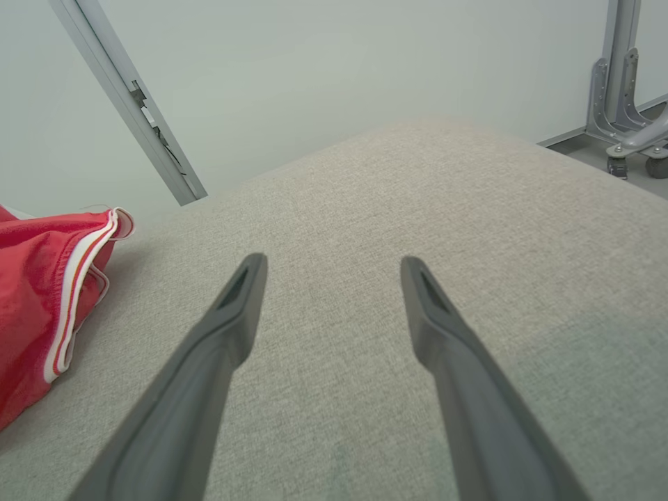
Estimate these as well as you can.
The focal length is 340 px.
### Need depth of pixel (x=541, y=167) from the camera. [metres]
It's roughly 0.290 metres from the lens.

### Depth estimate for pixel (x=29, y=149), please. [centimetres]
About 60.7 centimetres.

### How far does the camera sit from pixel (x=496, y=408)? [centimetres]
It's roughly 6.2 centimetres from the lens.

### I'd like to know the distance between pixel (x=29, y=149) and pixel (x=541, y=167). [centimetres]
I get 81.0 centimetres.

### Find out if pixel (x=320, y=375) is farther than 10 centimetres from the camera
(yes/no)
yes

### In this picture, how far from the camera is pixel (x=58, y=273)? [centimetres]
25.4 centimetres or so.

